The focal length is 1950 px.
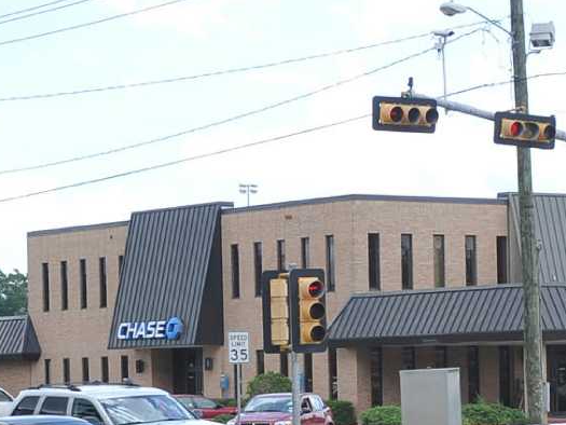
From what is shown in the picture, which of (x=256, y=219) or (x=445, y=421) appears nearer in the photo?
(x=445, y=421)

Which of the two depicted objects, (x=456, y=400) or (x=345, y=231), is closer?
(x=456, y=400)

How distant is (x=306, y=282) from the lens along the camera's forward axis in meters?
31.7

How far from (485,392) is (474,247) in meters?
6.48

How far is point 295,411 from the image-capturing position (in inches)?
1346

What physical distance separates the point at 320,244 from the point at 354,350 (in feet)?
12.8

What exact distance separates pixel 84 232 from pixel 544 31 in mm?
47400

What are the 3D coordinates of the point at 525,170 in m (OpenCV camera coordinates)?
(4.08, -0.70, 32.78)

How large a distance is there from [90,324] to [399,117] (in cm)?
5218

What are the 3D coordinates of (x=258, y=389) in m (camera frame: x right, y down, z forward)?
(-0.84, 6.05, 66.61)

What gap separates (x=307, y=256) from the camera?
225ft

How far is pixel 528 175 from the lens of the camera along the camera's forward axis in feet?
107

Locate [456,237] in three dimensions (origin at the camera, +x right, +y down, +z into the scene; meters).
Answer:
(6.08, 0.89, 68.25)

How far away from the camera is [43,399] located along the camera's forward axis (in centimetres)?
3120

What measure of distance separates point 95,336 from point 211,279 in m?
8.11

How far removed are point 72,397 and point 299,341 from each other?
3946 millimetres

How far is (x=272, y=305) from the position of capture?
33.8 metres

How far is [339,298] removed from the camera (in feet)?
222

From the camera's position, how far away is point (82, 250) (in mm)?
79039

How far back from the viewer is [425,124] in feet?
88.7
